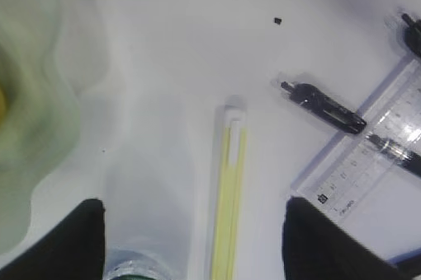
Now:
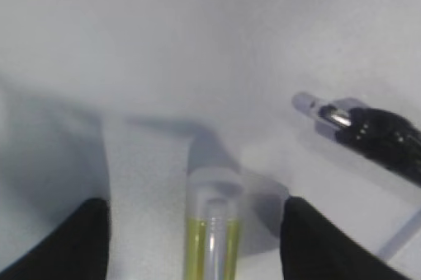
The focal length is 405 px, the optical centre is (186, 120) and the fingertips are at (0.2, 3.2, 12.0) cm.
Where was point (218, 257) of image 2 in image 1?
[236, 144]
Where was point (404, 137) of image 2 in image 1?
[315, 93]
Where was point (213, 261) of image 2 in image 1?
[233, 145]
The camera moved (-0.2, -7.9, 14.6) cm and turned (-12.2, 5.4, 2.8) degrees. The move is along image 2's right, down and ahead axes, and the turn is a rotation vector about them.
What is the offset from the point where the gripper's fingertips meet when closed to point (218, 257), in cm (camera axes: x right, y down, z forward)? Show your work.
Same point in image 1: (236, 144)
Lens distortion: small
Without the rotation = (236, 144) rotated by (12.2, -5.4, -2.8) degrees = (197, 56)
Shift in y = 56 - 257 = -201 px
Pixels from centre = 56 - 120 = -64 px
Depth = (focal length · move down - pixels from centre · move ahead) / shift = (405 · (-7.9) - (-64) · 14.6) / (-201) = (-3199.5 - (-934.4)) / (-201) = -2265.1 / (-201) = 11.3 cm
Right of the camera = (x - centre x) · depth / focal length = (218 - 186) · 11.3 / 405 = 0.9 cm
Down from the camera = (y - centre y) · depth / focal length = (257 - 120) · 11.3 / 405 = 3.8 cm
From the fingertips = (right, down, depth) - fingertips = (0.9, 3.8, 11.3) - (0.2, 3.2, 12.0) = (0.7, 0.6, -0.7) cm
Is that point where the fingertips would close? yes
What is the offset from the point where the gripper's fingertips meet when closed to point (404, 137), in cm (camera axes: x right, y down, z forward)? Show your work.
Same point in image 1: (315, 93)
Lens distortion: small
Without the rotation = (315, 93) rotated by (12.2, -5.4, -2.8) degrees = (274, 0)
Shift in y = 0 - 137 = -137 px
Pixels from centre = 0 - 120 = -120 px
Depth = (focal length · move down - pixels from centre · move ahead) / shift = (405 · (-7.9) - (-120) · 14.6) / (-137) = (-3199.5 - (-1752)) / (-137) = -1447.5 / (-137) = 10.6 cm
Right of the camera = (x - centre x) · depth / focal length = (404 - 186) · 10.6 / 405 = 5.7 cm
Down from the camera = (y - centre y) · depth / focal length = (137 - 120) · 10.6 / 405 = 0.4 cm
From the fingertips = (right, down, depth) - fingertips = (5.7, 0.4, 10.6) - (0.2, 3.2, 12.0) = (5.5, -2.8, -1.4) cm
Is that point where the fingertips would close? no
